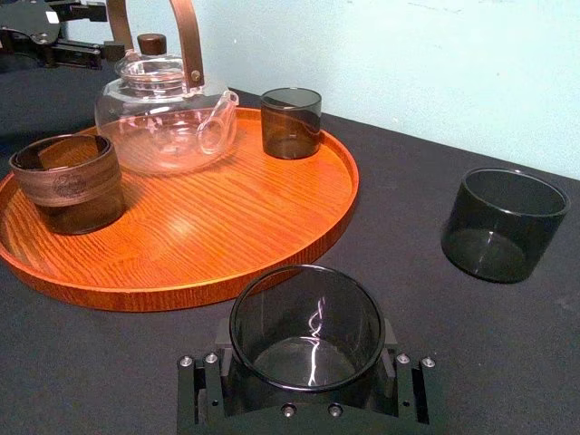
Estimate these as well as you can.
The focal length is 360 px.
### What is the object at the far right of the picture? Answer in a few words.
A dark tinted glass cup

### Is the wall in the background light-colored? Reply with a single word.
Yes

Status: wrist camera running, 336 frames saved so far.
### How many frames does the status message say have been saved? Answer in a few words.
336 frames

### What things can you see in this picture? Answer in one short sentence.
A clear teapot, several dark glass cups, a round orange wooden tray, and parts of black robotic equipment on a dark surface.

### Work out how far the spot at pixel (515,112) is from the tray located at (227,227). Report lengths in cm. Round it. Just the number.
34

